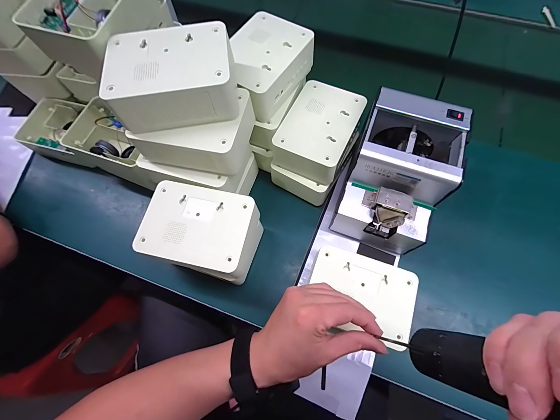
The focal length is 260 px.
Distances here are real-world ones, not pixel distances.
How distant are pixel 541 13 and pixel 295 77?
0.708m

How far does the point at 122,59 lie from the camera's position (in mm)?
289

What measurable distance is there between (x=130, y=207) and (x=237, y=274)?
0.269m

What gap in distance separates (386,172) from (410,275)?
5.74 inches

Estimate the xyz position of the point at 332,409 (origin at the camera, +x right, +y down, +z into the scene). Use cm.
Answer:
(7.1, 27.0, 35.4)

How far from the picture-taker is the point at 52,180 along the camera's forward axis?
500mm

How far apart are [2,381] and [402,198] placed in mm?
904

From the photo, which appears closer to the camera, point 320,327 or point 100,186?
point 320,327

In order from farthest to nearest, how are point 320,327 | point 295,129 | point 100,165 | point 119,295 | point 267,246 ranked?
point 119,295 > point 100,165 > point 267,246 > point 295,129 > point 320,327

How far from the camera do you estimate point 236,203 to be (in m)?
0.341

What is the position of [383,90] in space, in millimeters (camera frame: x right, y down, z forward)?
(143, -165, 359)

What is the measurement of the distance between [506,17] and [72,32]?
2.998 feet

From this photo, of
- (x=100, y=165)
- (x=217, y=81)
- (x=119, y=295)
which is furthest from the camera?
(x=119, y=295)

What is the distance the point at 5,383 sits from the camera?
58.5cm

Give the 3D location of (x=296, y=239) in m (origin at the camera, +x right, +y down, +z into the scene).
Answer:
(0.028, 0.049, 0.436)

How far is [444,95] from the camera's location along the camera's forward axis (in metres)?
0.596

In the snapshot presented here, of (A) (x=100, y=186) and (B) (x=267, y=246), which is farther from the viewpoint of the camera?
(A) (x=100, y=186)

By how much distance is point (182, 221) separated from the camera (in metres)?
0.338

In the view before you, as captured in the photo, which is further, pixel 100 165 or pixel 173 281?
pixel 100 165

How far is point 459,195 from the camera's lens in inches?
18.34

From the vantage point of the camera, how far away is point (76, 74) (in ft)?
1.532

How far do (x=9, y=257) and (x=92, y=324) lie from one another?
36.7 centimetres

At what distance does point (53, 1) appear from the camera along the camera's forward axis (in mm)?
321
